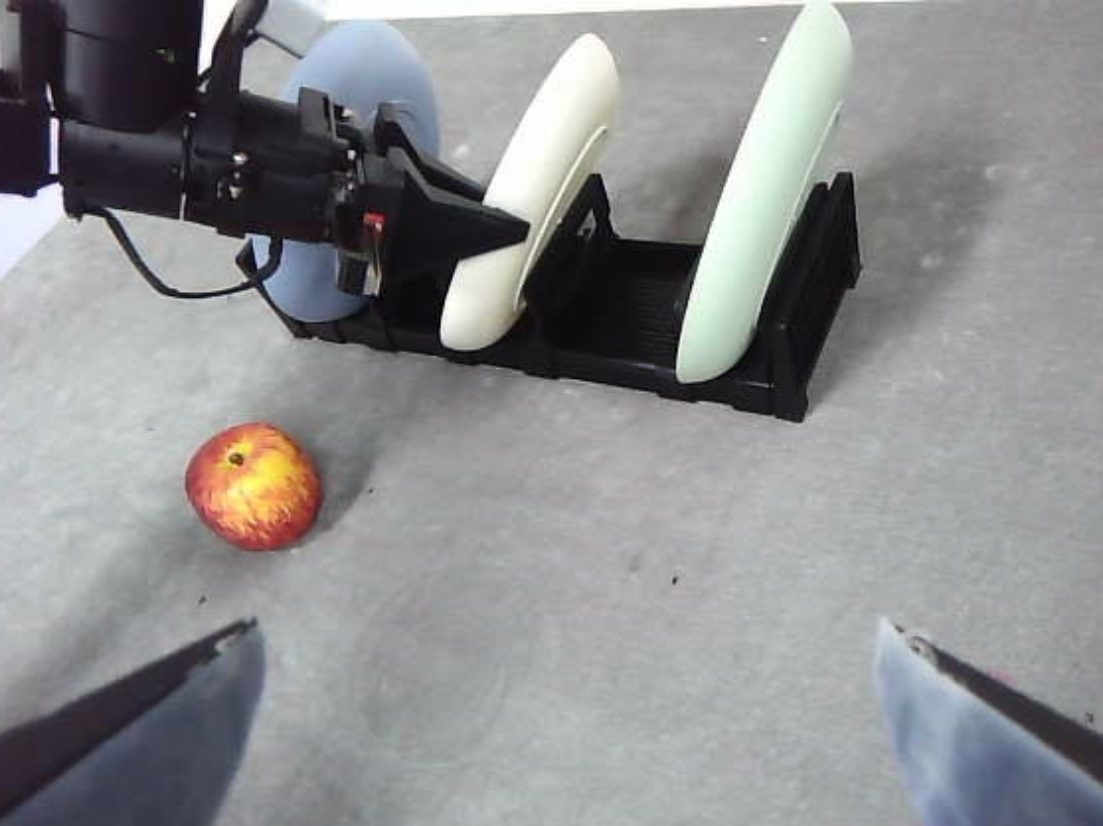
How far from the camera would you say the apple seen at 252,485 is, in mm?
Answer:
Close to 514 millimetres.
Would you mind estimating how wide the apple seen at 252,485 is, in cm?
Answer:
6.7 centimetres
